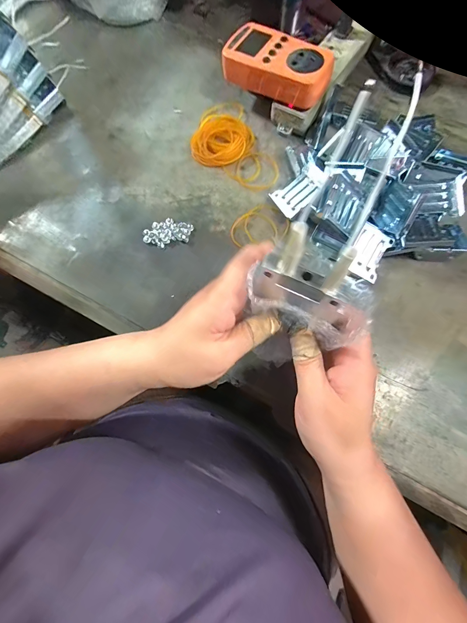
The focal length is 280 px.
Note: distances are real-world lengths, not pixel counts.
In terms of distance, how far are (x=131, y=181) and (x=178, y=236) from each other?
102 mm

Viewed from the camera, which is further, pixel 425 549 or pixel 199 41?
pixel 199 41

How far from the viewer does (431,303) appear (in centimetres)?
31.7

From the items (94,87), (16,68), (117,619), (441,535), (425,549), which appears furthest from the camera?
(441,535)

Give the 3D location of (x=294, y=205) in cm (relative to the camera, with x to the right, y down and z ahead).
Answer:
(7.3, -12.6, 33.9)

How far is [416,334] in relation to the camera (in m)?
0.308

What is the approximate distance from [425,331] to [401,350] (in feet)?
0.115

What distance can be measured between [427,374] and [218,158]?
34.7cm

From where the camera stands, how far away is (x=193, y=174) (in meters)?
0.361

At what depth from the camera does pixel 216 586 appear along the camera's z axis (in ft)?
0.525

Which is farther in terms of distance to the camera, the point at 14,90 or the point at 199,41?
the point at 199,41

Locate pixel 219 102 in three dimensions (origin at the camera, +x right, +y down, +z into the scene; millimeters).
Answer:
(-19, -287, 390)

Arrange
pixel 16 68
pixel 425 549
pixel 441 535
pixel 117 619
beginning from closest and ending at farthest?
pixel 117 619, pixel 425 549, pixel 16 68, pixel 441 535

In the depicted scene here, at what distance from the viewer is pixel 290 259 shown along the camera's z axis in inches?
6.42

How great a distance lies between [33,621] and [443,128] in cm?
58.5

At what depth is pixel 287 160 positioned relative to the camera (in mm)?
361

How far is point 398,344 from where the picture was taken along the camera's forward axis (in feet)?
1.003

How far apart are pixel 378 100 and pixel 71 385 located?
1.679ft

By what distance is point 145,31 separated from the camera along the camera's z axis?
0.418 metres

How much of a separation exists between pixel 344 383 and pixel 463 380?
0.627ft

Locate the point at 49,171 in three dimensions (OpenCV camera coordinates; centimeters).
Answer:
(-25.5, -19.3, 39.4)

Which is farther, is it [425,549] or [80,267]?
[80,267]

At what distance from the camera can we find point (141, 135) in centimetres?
37.7
